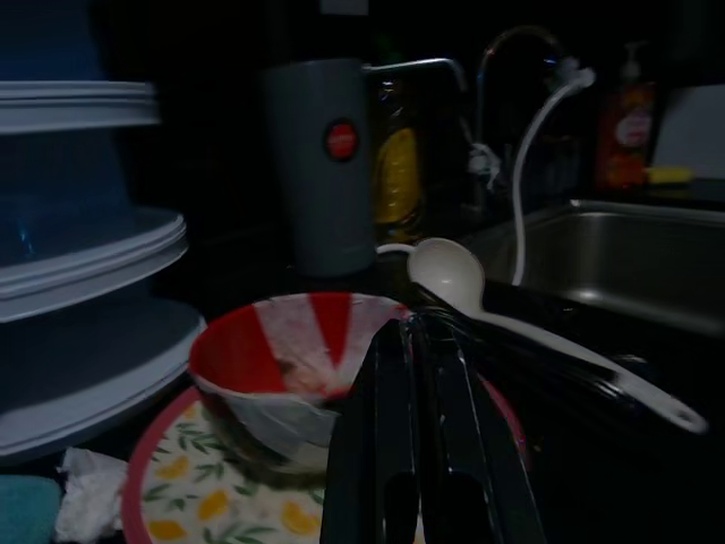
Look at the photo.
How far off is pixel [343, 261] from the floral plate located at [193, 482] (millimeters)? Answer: Approx. 335 millimeters.
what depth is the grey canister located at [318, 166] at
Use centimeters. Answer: Approx. 49.8 centimeters.
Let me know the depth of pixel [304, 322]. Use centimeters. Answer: Approx. 31.0 centimeters.
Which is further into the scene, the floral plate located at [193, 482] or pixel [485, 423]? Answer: The floral plate located at [193, 482].
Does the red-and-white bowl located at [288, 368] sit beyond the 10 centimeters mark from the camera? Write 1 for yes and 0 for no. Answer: 1
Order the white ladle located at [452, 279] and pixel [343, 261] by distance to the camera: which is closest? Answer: The white ladle located at [452, 279].
